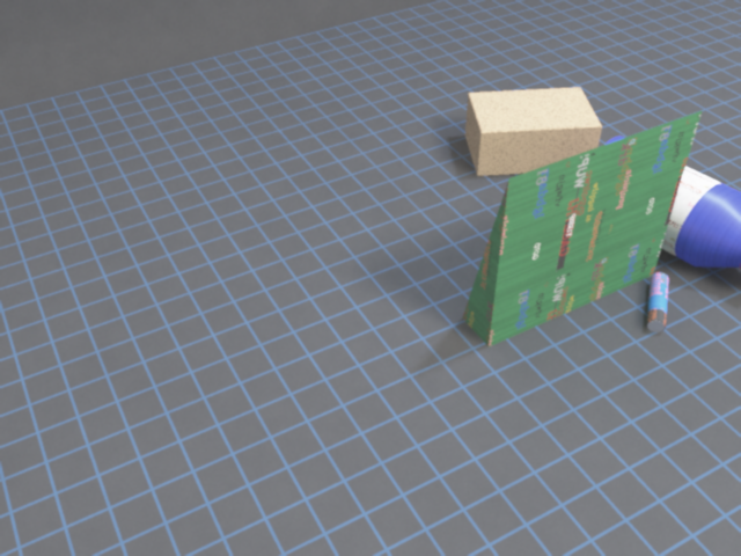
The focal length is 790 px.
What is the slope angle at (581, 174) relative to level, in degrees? 90
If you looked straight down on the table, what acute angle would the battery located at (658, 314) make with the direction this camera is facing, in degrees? 19
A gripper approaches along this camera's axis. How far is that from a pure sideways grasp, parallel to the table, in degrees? 42
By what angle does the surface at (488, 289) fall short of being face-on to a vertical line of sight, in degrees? 90
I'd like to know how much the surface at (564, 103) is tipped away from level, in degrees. 0
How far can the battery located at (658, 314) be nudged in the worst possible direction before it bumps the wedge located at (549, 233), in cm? 0.5
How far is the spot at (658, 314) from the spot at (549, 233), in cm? 9.5
